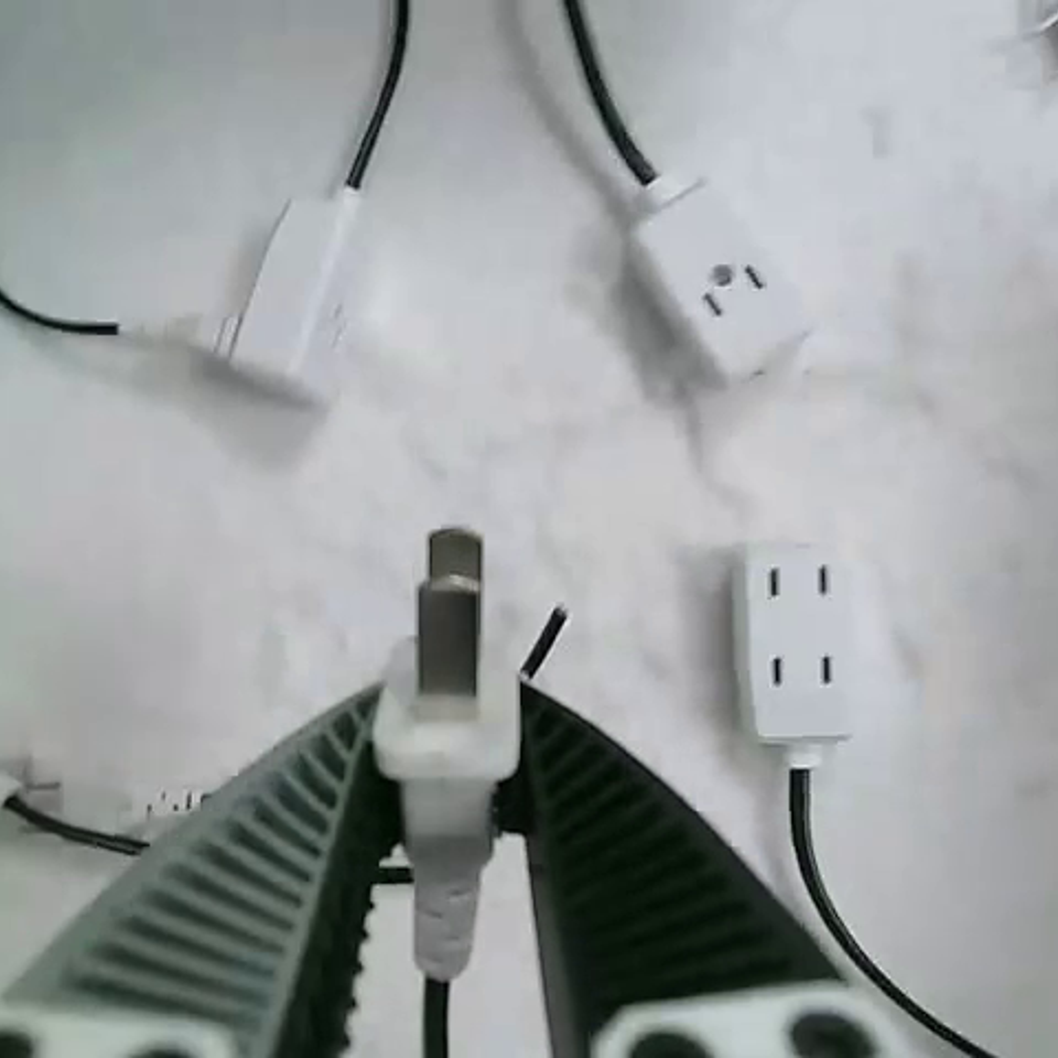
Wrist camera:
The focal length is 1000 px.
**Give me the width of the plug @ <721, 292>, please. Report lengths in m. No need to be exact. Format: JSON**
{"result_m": 0.03}

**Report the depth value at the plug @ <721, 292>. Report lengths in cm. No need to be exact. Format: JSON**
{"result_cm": 25}

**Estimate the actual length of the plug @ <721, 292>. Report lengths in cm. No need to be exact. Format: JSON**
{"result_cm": 5}

